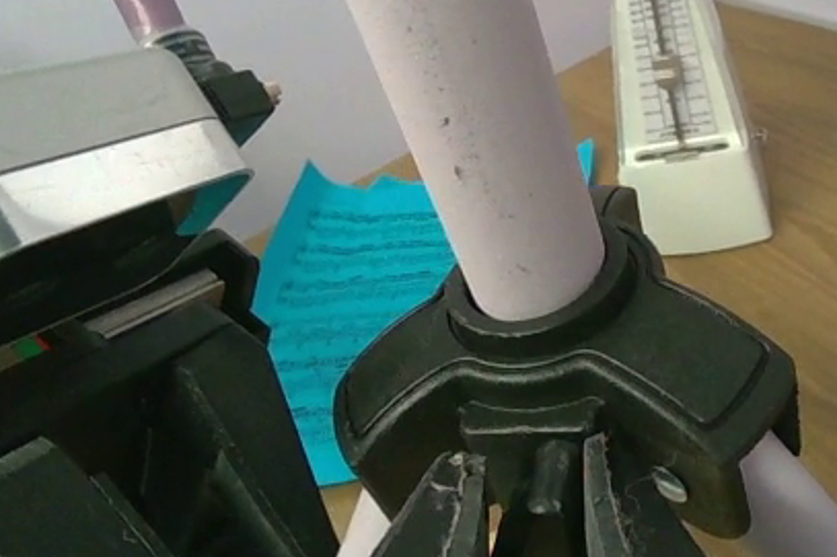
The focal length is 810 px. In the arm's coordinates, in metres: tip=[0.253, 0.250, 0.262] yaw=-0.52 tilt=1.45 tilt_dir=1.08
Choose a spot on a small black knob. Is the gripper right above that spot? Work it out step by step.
Small black knob: at (533, 537)
Where the gripper would land: (535, 497)
Error right in the picture ≈ 0.001 m
Error up in the picture ≈ -0.008 m
Picture right, in the arm's axes = (cos(yaw), sin(yaw)) = (cos(-0.52), sin(-0.52)) = (0.868, -0.497)
Picture up, in the arm's axes = (-sin(yaw), cos(yaw)) = (0.497, 0.868)
Move = error right × picture right + error up × picture up = 0.001 × (0.868, -0.497) + (-0.008) × (0.497, 0.868) = (-0.003, -0.007) m
Goal = tip + move = (0.253, 0.250) + (-0.003, -0.007) = (0.250, 0.243) m
Length of the move = √((-0.003)² + (-0.007)²) = 0.008 m
Lined up (within 0.02 m)? 0.008 < 0.02, so yes
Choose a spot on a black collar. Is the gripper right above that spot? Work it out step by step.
Black collar: at (560, 364)
Where the gripper would land: (535, 497)
Error right in the picture ≈ 0.006 m
Error up in the picture ≈ 0.009 m
Picture right, in the arm's axes = (cos(yaw), sin(yaw)) = (cos(-0.52), sin(-0.52)) = (0.868, -0.497)
Picture up, in the arm's axes = (-sin(yaw), cos(yaw)) = (0.497, 0.868)
Move = error right × picture right + error up × picture up = 0.006 × (0.868, -0.497) + 0.009 × (0.497, 0.868) = (0.010, 0.005) m
Goal = tip + move = (0.253, 0.250) + (0.010, 0.005) = (0.263, 0.255) m
Length of the move = √(0.010² + 0.005²) = 0.011 m
Lined up (within 0.02 m)? 0.011 < 0.02, so yes
